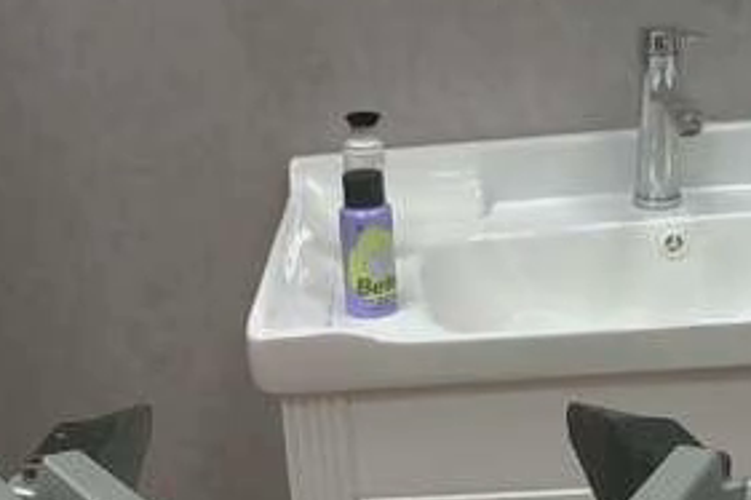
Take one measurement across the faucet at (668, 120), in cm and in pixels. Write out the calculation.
Real span ≈ 18.8 cm
Opposite edges: (666, 207), (672, 28)
Span in the image = √((672 − 666)² + (207 − 28)²) = 179 px
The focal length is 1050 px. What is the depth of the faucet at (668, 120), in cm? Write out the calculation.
Distance = focal length × real span / span in the image = 1050 × 18.8 / 179 = 110.3 cm
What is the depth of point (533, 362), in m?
0.733
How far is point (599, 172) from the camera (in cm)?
114.3
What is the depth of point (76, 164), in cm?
120.8
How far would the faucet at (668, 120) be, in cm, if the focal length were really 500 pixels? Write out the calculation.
Distance = focal length × real span / span in the image = 500 × 18.8 / 179 = 52.5 cm
